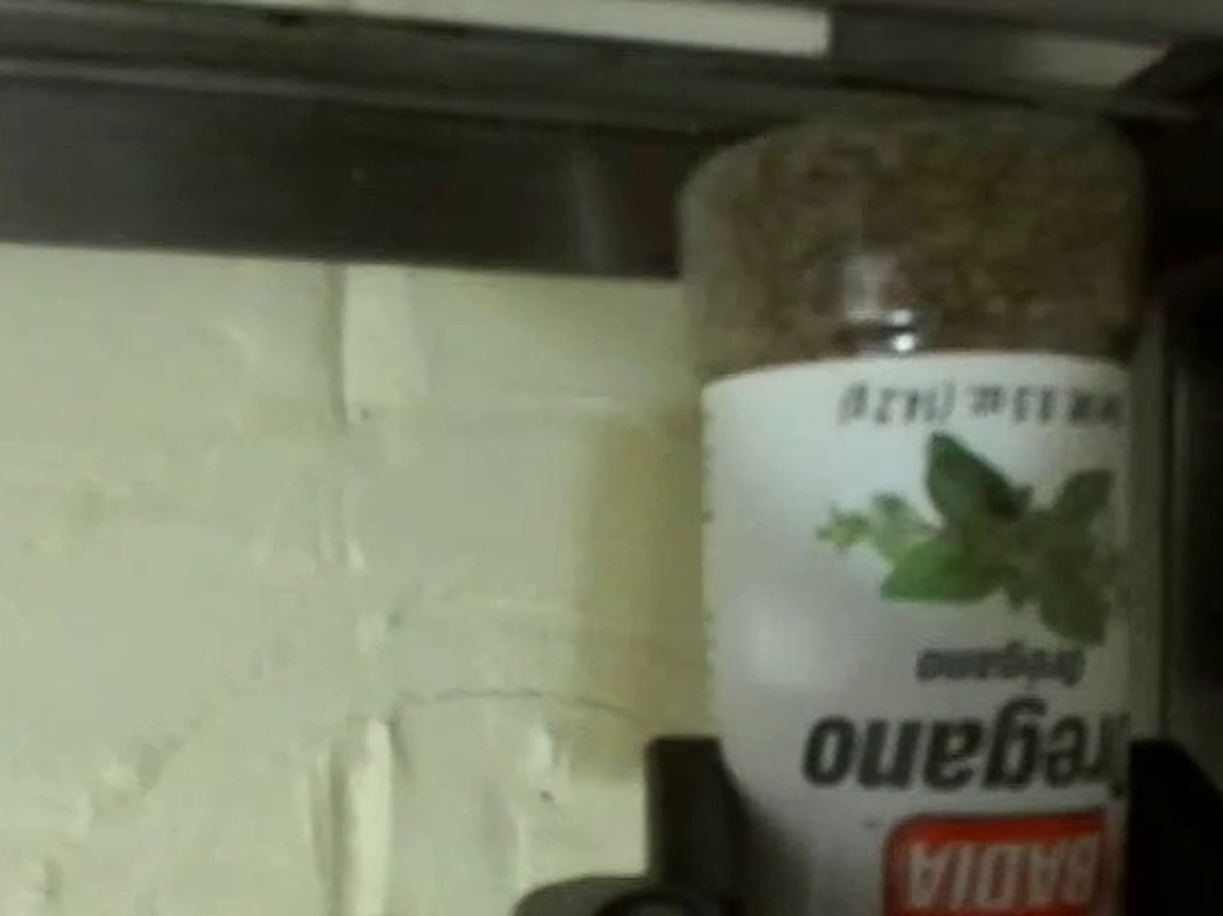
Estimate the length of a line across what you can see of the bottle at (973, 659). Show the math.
Real size: about 3.7 cm
Opposite edges: (714, 656), (1130, 662)
Size in pixels = sqrt((1130 - 714)^2 + (662 - 656)^2) = 416 px
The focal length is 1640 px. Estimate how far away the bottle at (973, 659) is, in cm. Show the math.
Distance = focal length * real size / size in pixels = 1640 * 3.7 / 416 = 14.6 cm
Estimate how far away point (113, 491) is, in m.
0.177
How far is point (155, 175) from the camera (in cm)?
17.5
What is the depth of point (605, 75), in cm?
16.9
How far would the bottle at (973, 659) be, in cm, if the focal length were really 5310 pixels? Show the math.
Distance = focal length * real size / size in pixels = 5310 * 3.7 / 416 = 47.2 cm
